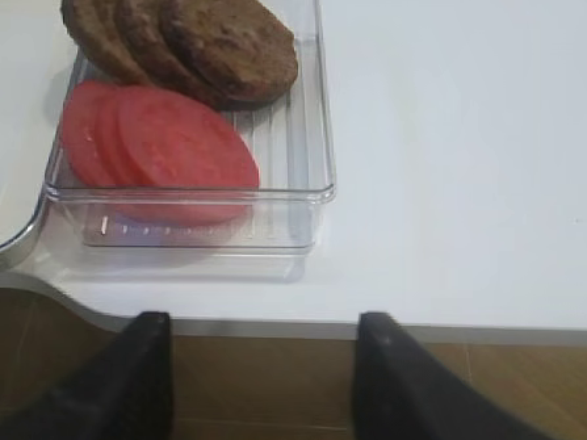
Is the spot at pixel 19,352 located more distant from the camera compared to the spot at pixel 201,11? yes
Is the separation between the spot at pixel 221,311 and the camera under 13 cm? no
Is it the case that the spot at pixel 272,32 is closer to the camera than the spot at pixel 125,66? no
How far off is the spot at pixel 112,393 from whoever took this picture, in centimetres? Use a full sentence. From the viewpoint of this photo, the spot at pixel 112,393 is 8.4 cm away.
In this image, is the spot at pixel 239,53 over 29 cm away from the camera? yes
